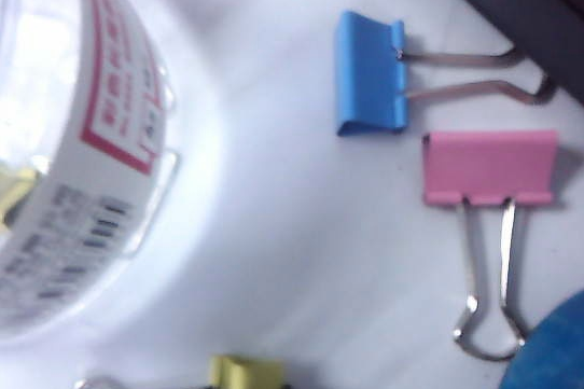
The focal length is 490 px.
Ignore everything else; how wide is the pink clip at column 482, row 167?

About 16 millimetres

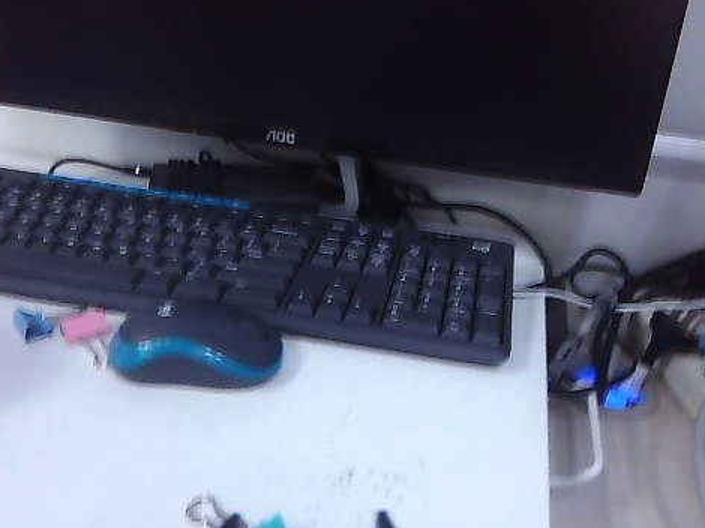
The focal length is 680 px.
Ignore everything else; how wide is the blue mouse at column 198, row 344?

About 48 millimetres

